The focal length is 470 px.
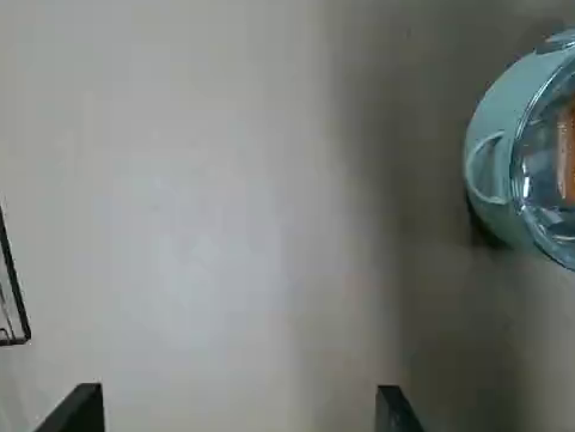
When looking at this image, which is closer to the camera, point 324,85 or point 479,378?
point 324,85

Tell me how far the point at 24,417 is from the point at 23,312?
162 mm

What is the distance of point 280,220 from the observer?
58.8 cm

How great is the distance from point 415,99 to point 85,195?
1.388ft

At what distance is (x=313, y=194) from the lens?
1.911 feet

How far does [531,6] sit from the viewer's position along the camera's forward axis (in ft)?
1.80

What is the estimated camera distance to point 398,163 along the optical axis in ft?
1.90

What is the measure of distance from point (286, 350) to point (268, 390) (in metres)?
0.07

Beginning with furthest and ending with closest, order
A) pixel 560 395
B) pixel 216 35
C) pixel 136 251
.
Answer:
pixel 560 395 > pixel 136 251 > pixel 216 35

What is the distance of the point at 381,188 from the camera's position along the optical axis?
583 mm

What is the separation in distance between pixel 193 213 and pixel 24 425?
404 millimetres

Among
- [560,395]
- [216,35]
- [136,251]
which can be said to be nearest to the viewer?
[216,35]

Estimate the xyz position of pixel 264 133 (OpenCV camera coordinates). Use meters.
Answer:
(-0.028, -0.100, 0.569)

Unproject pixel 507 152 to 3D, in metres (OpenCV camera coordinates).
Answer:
(0.209, -0.060, 0.454)

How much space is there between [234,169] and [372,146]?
170 mm

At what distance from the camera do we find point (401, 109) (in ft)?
1.86

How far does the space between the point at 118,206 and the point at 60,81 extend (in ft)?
0.54

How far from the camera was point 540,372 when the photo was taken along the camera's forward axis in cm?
62.9

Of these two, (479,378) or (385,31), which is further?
(479,378)

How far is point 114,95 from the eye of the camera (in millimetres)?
558

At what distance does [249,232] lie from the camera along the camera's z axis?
1.934 feet

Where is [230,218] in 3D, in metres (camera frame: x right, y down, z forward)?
(-0.073, 0.003, 0.586)

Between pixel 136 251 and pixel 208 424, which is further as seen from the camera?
pixel 208 424
